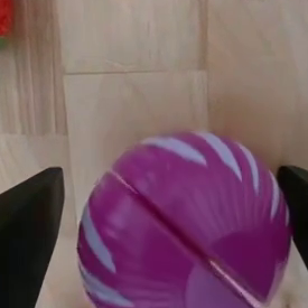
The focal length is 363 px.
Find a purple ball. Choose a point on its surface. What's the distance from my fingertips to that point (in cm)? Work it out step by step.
Where the fingertips would meet: pixel (171, 181), depth ≈ 10.9 cm
Purple ball: pixel (186, 221), depth ≈ 7.7 cm
Ahead = object depth − fingertip depth = 7.7 − 10.9 = -3.2 cm
Right of the fingertips ≈ 0.0 cm
Down from the fingertips ≈ 0.3 cm
Total distance = √(ahead² + right² + down²) = √((-3.2)² + 0.0² + 0.3²) = 3.2 cm
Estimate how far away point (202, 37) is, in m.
0.105
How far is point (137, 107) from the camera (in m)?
0.115
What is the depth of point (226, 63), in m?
0.105
